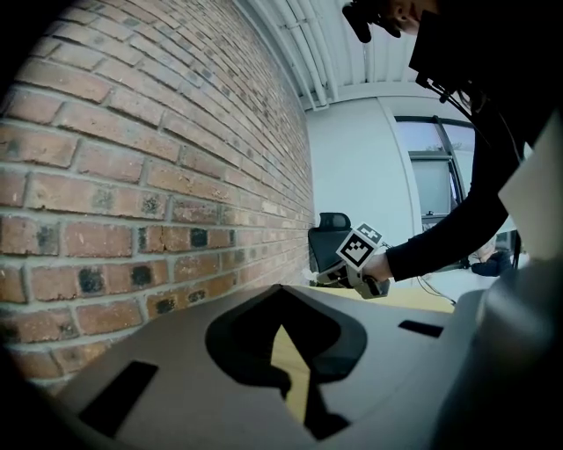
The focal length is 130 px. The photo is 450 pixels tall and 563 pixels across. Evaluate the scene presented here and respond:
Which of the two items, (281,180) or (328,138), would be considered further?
(328,138)

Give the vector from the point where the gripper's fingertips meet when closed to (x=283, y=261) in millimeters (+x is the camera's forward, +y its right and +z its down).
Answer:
(535, 14, 146)

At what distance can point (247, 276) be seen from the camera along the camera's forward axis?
0.397 meters

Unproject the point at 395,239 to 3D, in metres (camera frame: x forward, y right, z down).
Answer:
(1.092, 1.179, 0.183)

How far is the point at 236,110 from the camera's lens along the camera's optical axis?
36.3cm

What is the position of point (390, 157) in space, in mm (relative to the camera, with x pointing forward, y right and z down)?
(1138, 1231, -711)

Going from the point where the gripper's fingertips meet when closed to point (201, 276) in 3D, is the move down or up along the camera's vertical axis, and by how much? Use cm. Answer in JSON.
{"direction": "down", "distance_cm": 6.8}

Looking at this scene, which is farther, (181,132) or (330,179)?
(330,179)

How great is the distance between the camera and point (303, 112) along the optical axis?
1483mm

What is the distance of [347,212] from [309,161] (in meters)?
0.698

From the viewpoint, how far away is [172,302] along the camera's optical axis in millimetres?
188

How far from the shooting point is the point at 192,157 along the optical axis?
0.802ft

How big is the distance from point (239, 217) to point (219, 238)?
0.095m

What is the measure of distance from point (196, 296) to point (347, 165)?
1665 mm

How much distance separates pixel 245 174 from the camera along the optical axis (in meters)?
0.415

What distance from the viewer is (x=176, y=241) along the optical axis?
0.215 meters

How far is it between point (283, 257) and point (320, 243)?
0.589 m

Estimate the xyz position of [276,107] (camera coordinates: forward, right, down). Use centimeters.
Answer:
(67.3, -1.6, -70.7)

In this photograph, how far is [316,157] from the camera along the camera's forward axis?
4.951 feet

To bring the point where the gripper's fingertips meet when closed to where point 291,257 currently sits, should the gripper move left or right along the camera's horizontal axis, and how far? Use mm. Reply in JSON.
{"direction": "right", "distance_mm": 63}

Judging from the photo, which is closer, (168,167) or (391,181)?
(168,167)

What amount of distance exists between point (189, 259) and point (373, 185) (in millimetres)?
1610

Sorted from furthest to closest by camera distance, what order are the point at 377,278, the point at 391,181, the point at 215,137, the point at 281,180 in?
the point at 391,181 > the point at 281,180 > the point at 215,137 > the point at 377,278

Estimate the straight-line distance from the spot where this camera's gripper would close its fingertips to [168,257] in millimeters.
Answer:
228

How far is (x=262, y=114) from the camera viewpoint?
0.519 metres

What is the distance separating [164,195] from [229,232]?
0.181 metres

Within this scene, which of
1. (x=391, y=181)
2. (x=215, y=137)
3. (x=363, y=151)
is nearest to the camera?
(x=215, y=137)
